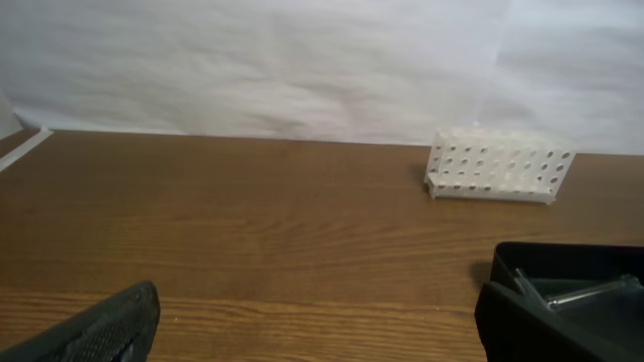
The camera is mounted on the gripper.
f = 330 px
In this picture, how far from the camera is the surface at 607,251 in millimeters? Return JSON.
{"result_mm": 325}
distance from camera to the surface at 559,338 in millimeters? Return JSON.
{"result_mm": 67}
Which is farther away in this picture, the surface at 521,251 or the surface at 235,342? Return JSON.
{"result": "surface at 521,251"}
